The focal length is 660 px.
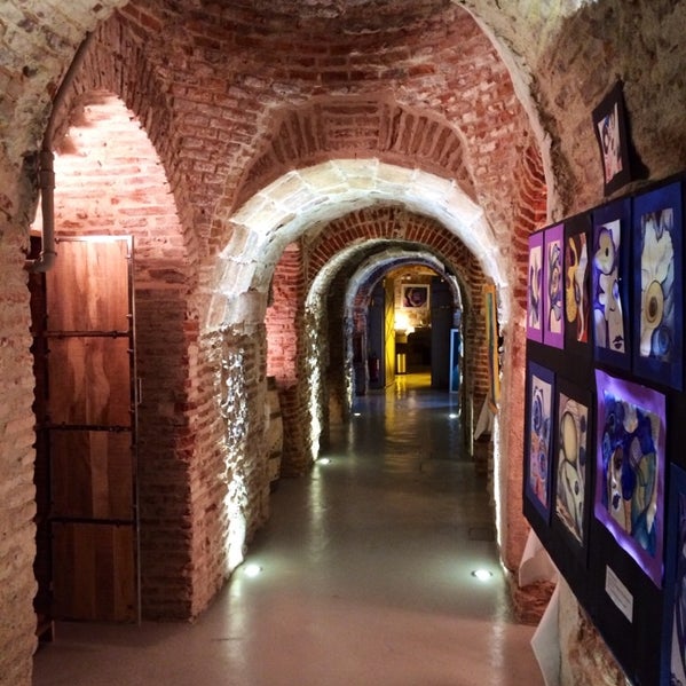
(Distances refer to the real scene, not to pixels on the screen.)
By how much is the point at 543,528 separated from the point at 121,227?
358 cm

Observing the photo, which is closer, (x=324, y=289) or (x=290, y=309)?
(x=290, y=309)

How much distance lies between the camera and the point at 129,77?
403 centimetres

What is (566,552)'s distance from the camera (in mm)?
2635

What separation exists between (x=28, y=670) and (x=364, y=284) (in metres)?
13.8

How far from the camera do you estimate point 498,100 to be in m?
4.47

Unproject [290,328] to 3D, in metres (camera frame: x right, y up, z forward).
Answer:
(-0.73, 0.21, 9.14)

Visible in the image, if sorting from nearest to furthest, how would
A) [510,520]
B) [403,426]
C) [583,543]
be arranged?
[583,543] < [510,520] < [403,426]

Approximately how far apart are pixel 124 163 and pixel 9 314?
1.79 metres

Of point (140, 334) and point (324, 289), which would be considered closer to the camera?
point (140, 334)

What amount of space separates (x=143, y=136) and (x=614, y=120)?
120 inches

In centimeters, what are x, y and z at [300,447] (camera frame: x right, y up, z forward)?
(-60, -147, 936)

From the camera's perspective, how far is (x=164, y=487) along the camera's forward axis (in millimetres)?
5149

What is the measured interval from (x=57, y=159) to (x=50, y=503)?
246 centimetres

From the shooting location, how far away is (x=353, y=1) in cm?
460

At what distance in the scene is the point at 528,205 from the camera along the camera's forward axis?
4.63 m

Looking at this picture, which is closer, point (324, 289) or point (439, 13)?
point (439, 13)

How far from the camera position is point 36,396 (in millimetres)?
5072

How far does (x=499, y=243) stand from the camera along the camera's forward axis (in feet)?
17.1

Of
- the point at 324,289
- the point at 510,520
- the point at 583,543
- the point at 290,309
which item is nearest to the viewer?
the point at 583,543

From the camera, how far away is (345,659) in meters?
4.63

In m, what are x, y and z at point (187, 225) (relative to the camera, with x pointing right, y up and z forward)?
(-1.15, 0.87, 4.90)

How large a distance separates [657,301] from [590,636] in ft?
5.33
